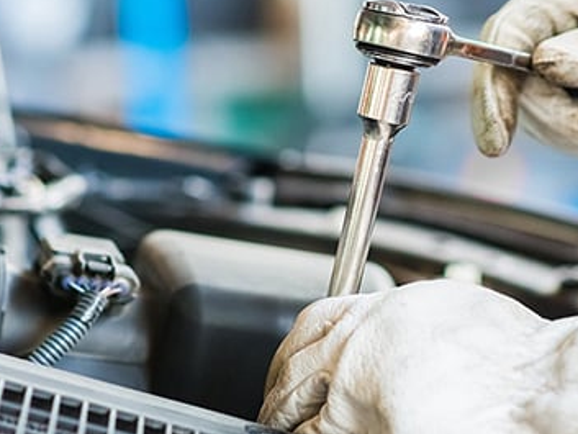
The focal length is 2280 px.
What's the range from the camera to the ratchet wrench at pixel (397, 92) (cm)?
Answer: approximately 121.1 centimeters
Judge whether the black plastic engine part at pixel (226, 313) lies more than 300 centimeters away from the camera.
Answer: no
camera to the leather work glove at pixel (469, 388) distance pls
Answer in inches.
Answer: approximately 43.3 inches
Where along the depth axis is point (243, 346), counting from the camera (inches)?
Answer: approximately 48.5 inches
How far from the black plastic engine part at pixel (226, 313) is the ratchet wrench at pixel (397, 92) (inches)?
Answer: approximately 6.0 inches
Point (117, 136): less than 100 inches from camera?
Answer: yes
